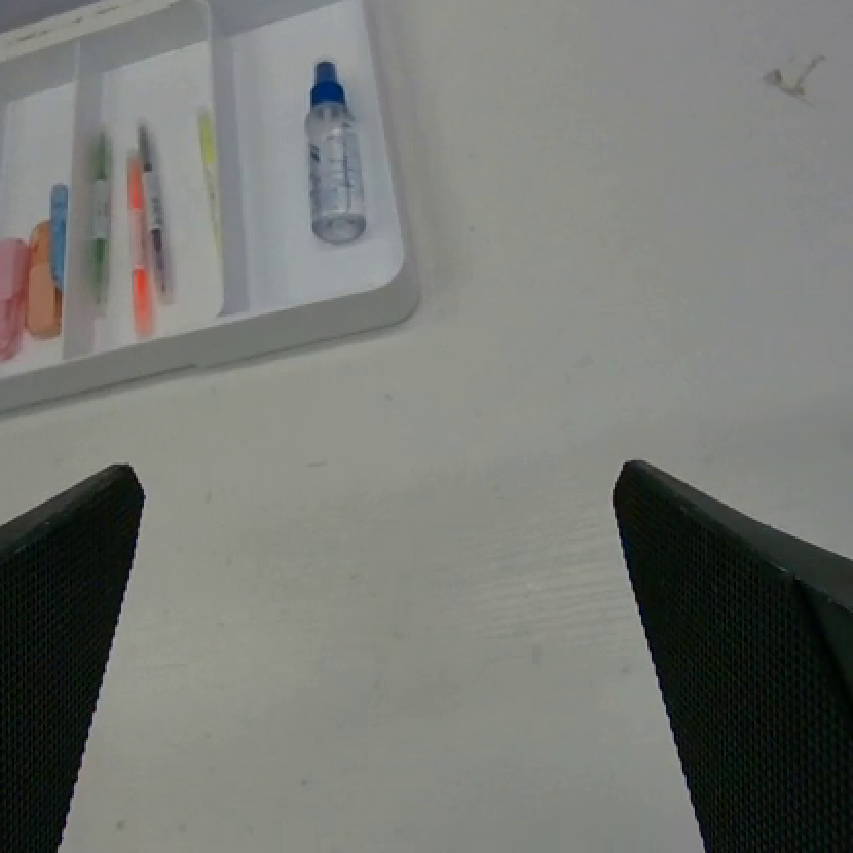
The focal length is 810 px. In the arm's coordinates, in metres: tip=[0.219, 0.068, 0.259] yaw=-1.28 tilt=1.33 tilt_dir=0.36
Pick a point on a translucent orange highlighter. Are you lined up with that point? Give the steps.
Translucent orange highlighter: at (142, 292)
Going straight down, the gripper lands at: (524, 642)
Error right in the image ≈ -0.216 m
Error up in the image ≈ 0.208 m
Image right, in the arm's axes = (cos(yaw), sin(yaw)) = (cos(-1.28), sin(-1.28)) = (0.287, -0.958)
Image up, in the arm's axes = (-sin(yaw), cos(yaw)) = (0.958, 0.287)
Move = error right × image right + error up × image up = -0.216 × (0.287, -0.958) + 0.208 × (0.958, 0.287) = (0.137, 0.267) m
New position = tip + move = (0.219, 0.068) + (0.137, 0.267) = (0.356, 0.335) m
Distance to move = √(0.137² + 0.267²) = 0.300 m
Lined up (within 0.02 m)? 0.300 ≥ 0.02, so no
